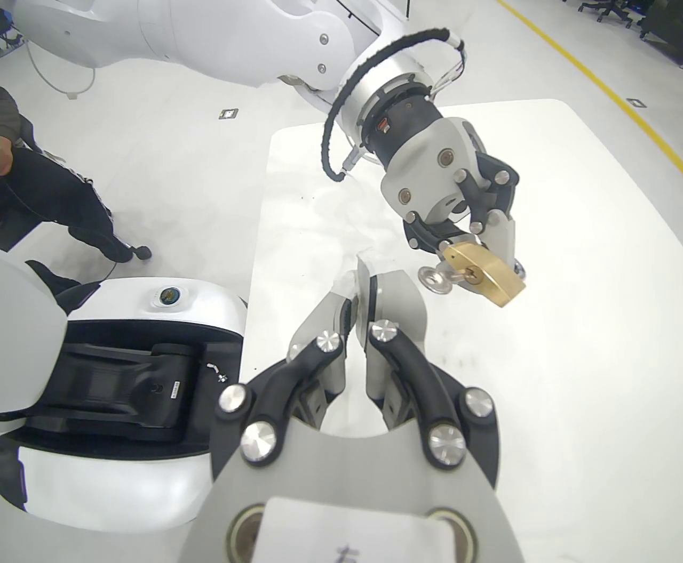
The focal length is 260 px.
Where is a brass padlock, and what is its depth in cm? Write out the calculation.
Pixel: (492, 278)
Edge pixels: (457, 243), (512, 298)
Size in pixels = sqrt((512 - 457)**2 + (298 - 243)**2) = 78 px
Real size ~ 4.3 cm
Distance from the camera = focal length * real size / size in pixels = 260 * 4.3 / 78 = 14.3 cm
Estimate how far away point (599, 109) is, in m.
1.699
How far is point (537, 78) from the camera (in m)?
1.953
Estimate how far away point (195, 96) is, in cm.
244.7
